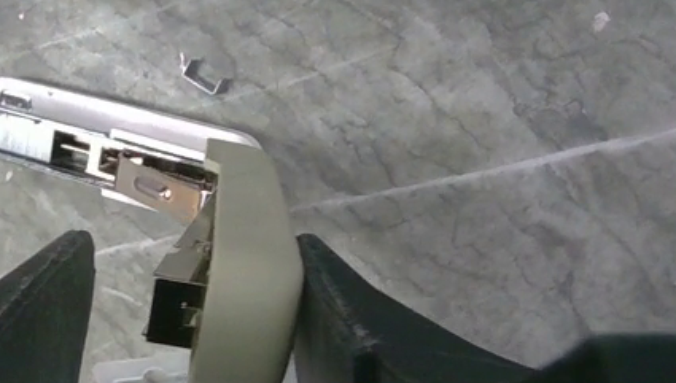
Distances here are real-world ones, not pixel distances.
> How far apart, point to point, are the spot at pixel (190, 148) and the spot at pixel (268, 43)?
Best guess: 4.2 cm.
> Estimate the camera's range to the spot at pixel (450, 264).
21.9 cm.
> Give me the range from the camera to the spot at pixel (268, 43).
The depth is 21.7 cm.
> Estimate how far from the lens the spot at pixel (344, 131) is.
Close to 21.7 cm.
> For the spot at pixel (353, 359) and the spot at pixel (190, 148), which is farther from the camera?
I think the spot at pixel (190, 148).
